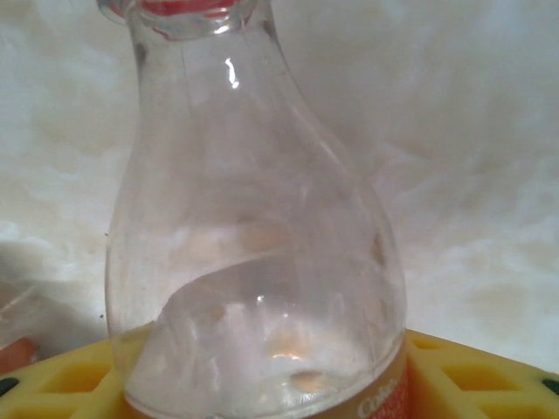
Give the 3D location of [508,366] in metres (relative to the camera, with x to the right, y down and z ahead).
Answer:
(0.046, 0.031, 0.068)

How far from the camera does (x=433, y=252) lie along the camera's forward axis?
156 millimetres

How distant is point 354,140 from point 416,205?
4.1 cm

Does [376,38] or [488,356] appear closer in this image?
[488,356]

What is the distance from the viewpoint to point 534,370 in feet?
0.219

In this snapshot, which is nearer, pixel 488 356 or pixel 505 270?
pixel 488 356

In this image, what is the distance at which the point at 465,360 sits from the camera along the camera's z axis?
7.1 cm

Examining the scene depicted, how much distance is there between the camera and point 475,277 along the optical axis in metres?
0.159

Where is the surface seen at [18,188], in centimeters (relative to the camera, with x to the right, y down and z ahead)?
(-10.6, -1.0, 13.8)

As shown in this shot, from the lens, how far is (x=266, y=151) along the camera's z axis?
0.142 meters

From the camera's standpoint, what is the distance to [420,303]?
0.521ft

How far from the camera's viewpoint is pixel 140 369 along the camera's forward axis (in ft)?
0.228

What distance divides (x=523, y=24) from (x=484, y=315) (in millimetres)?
131

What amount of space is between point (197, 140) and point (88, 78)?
0.049 meters

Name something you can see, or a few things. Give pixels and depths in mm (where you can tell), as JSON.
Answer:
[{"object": "clear bottle", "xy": [263, 245]}, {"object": "table", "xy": [489, 175], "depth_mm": 153}]

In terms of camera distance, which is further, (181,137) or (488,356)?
(181,137)

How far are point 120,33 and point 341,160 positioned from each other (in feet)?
0.334

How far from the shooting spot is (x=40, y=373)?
0.216 feet
